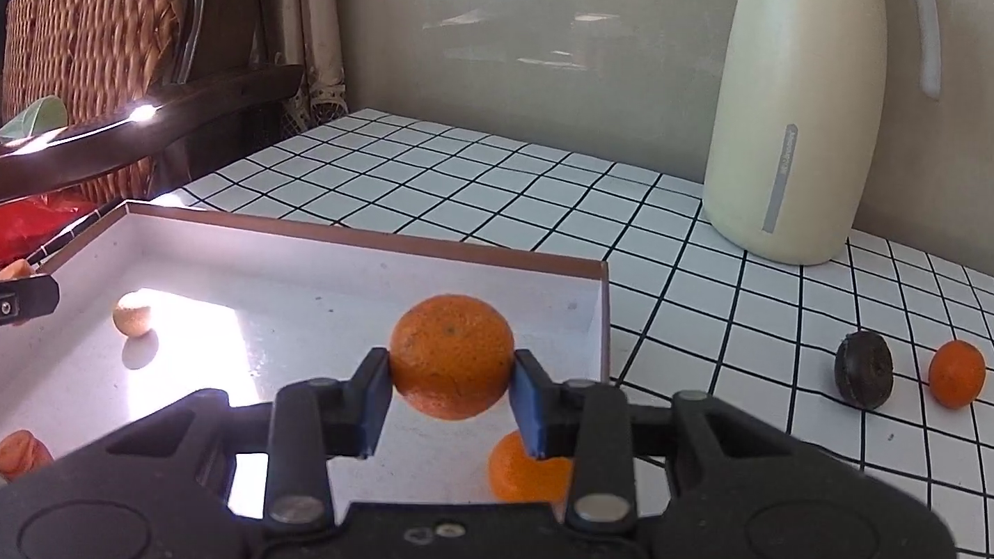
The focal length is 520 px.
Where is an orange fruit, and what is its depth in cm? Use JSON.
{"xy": [450, 348], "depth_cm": 13.1}
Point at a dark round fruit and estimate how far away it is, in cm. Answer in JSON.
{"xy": [864, 363], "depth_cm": 20.0}
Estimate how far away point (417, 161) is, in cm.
48.8
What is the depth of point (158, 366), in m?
0.249
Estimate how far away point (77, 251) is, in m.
0.283
